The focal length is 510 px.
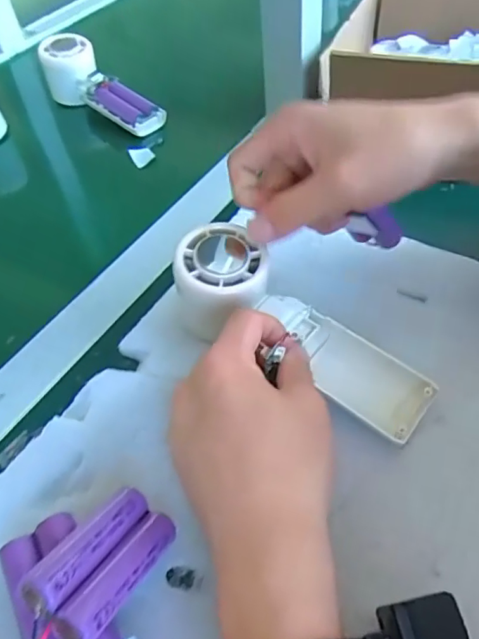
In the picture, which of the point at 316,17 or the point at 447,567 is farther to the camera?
the point at 316,17

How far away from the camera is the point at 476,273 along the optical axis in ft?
1.13

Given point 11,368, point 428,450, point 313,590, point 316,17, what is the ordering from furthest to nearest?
point 316,17, point 11,368, point 428,450, point 313,590

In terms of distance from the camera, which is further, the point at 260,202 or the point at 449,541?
the point at 260,202

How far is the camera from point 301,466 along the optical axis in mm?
201

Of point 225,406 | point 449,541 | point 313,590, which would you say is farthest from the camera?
point 449,541

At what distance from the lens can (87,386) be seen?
310mm

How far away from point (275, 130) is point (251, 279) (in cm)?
8.0

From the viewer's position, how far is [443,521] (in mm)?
242

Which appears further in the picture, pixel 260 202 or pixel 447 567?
pixel 260 202

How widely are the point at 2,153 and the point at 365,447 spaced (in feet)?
1.63

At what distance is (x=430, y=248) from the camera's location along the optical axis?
35.9cm

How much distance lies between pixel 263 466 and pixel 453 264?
0.737 ft

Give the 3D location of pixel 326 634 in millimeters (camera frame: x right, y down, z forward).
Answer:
(29, 104, 167)

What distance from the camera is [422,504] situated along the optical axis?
247mm

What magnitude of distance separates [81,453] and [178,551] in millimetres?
79

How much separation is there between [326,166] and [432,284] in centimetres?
13.5

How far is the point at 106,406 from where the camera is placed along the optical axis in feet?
0.97

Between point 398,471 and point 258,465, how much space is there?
3.73 inches

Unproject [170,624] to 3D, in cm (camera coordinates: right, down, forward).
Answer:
(-3.1, 13.6, 22.6)

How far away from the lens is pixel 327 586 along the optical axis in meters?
0.18

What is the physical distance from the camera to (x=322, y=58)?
0.44 meters

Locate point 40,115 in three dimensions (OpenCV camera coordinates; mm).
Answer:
(-295, -303, 754)
